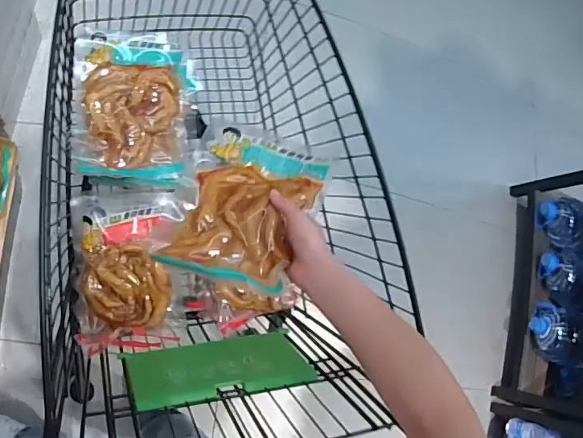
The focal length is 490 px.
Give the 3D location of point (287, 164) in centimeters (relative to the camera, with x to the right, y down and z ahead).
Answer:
(-0.5, -7.6, 68.7)

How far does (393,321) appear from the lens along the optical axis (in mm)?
478

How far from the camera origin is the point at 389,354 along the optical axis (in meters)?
0.457

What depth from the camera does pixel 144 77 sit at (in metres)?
0.784

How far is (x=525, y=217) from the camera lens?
201.2 centimetres

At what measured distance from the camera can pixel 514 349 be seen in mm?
1856

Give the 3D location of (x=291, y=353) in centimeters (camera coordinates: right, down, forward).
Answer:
(0.1, 20.4, 73.7)

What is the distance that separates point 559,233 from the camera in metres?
1.850

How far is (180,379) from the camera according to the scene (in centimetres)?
64.3

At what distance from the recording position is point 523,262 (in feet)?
6.509

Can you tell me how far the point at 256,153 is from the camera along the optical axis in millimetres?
693

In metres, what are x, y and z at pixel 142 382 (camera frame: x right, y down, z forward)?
(-0.203, 0.219, 0.623)
